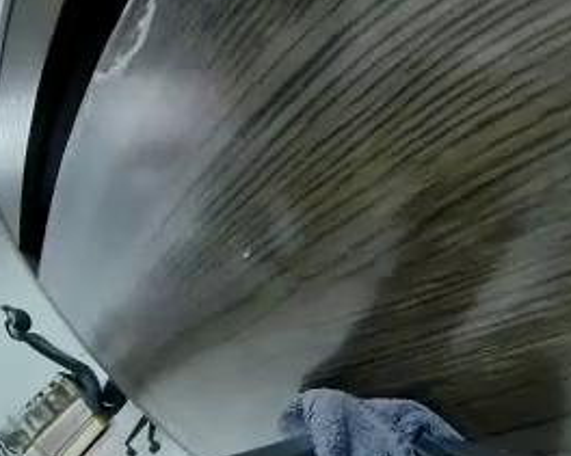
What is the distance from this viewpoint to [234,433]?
0.600 feet

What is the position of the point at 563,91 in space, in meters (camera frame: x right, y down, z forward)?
(0.055, -0.031, 0.051)

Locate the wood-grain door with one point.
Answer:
(505, 156)

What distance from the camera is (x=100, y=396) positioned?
5.536ft

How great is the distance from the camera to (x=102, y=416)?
5.455 feet

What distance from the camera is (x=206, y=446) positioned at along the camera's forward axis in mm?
219

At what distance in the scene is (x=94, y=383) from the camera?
1.71 metres

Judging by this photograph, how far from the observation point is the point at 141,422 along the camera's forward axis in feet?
6.31

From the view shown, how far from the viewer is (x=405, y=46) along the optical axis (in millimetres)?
66

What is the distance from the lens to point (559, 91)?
51 mm
